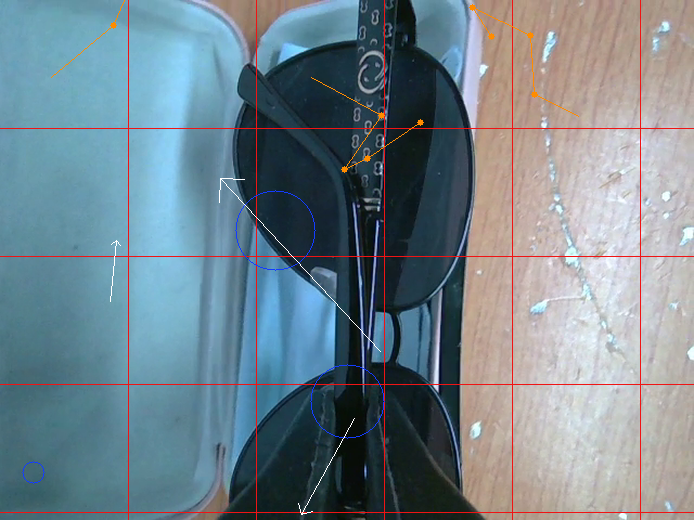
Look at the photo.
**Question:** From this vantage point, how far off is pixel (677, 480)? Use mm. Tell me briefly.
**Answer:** In this image, the depth of pixel (677, 480) is roughly 148mm.

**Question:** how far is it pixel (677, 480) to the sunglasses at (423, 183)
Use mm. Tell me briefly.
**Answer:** distance from pixel (677, 480) to the sunglasses at (423, 183) is roughly 150mm

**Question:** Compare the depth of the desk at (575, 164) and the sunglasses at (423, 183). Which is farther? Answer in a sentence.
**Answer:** Checking the desk at (575, 164) against the sunglasses at (423, 183), the farther from the camera turns out to be the desk.

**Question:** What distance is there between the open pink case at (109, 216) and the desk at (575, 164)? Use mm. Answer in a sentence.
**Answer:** The distance from the open pink case at (109, 216) to the desk at (575, 164) is 154mm.

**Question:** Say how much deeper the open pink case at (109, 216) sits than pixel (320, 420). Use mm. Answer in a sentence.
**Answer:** Behind pixel (320, 420), at a greater camera distance, sits the open pink case at (109, 216), by 54mm.

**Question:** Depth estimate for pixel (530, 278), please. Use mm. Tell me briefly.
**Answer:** Looking through the camera, pixel (530, 278) is about 147mm away.

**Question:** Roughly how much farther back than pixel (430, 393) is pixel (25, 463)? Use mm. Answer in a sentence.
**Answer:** Compared with pixel (430, 393), pixel (25, 463) is farther from the lens by 28mm.

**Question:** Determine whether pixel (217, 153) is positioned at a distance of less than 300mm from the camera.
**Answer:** yes

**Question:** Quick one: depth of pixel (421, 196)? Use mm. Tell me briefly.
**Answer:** Looking through the camera, pixel (421, 196) is about 88mm away.

